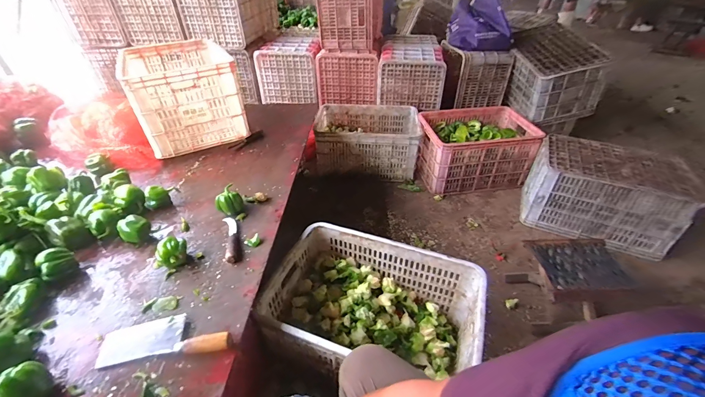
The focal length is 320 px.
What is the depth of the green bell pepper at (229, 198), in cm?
91.4
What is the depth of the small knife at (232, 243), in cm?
84.5
